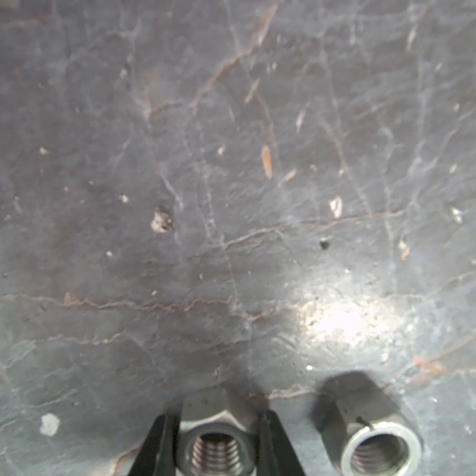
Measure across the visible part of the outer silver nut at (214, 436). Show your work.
Actual size ~ 2.2 cm
Edges: (178, 435), (255, 439)
Size in the image = sqrt((255 - 178)**2 + (439 - 435)**2) = 77 px
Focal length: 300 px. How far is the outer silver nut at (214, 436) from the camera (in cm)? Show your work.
Distance from the camera = focal length * actual size / size in the image = 300 * 2.2 / 77 = 8.6 cm
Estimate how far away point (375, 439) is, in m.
0.094
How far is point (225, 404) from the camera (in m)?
0.087
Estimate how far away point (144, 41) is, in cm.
6.9
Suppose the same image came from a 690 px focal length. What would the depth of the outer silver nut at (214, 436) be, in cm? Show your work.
Distance from the camera = focal length * actual size / size in the image = 690 * 2.2 / 77 = 19.7 cm
